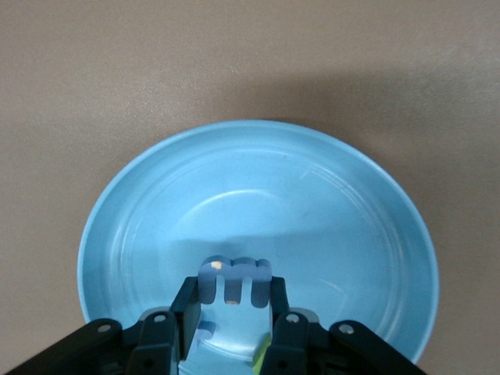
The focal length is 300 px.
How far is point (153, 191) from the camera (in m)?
0.172
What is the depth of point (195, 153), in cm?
16.2
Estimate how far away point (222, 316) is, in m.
0.197
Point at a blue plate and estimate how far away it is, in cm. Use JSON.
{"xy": [280, 193], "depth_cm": 17.3}
